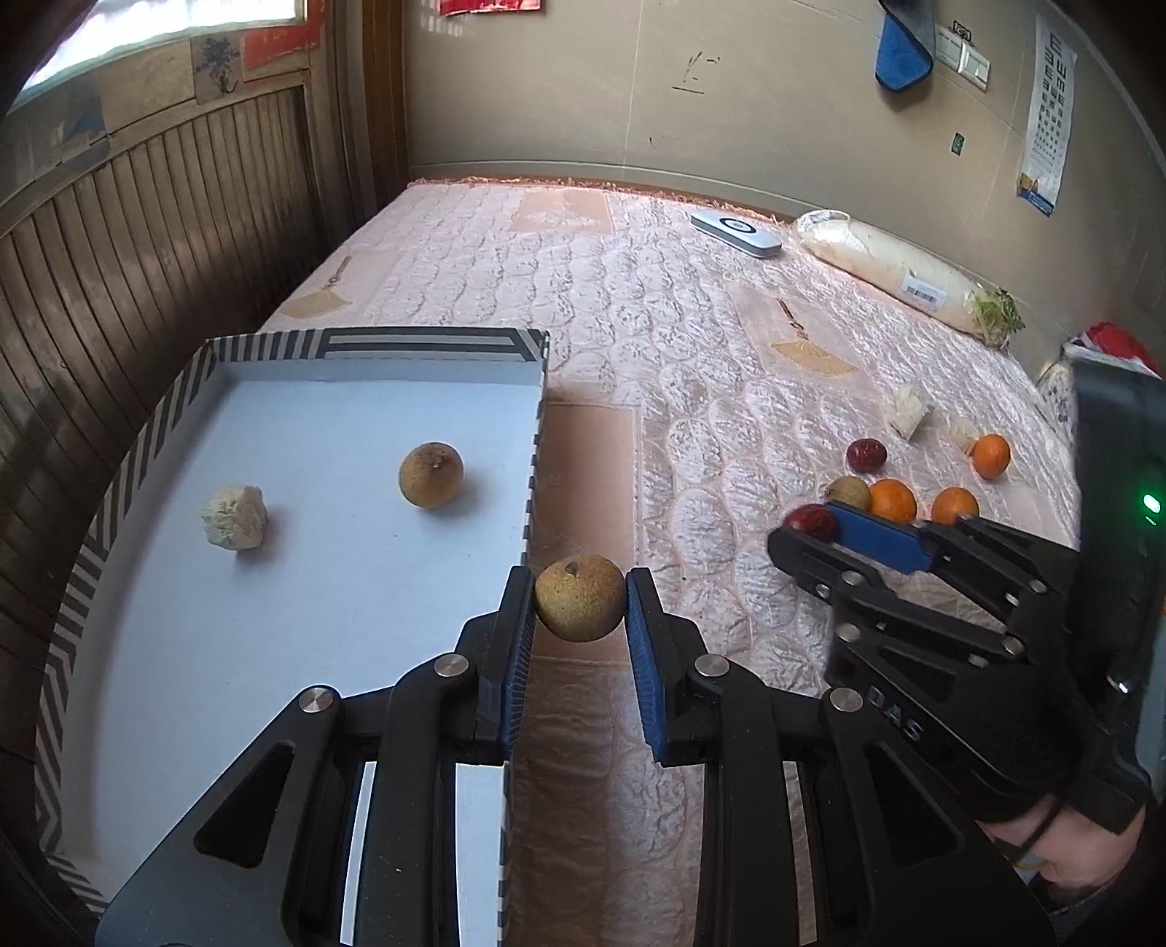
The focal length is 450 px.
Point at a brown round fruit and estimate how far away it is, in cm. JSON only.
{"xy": [864, 455], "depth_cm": 21.7}
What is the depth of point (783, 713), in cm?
6.7
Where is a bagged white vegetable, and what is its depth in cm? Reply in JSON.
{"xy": [904, 271], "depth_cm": 35.9}
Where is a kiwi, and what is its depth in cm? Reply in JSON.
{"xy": [431, 471], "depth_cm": 17.0}
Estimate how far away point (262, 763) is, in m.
0.05
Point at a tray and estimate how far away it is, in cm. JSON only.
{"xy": [285, 399], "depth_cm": 22.0}
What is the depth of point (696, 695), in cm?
7.4
